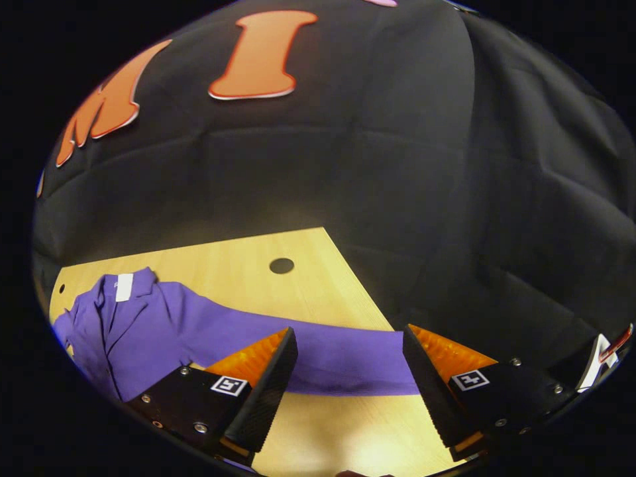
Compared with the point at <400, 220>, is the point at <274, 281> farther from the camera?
No.
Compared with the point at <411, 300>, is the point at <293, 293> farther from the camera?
No.
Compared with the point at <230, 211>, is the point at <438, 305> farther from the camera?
Yes.
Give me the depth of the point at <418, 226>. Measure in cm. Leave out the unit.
60.1
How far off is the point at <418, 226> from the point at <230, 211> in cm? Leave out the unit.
53.6
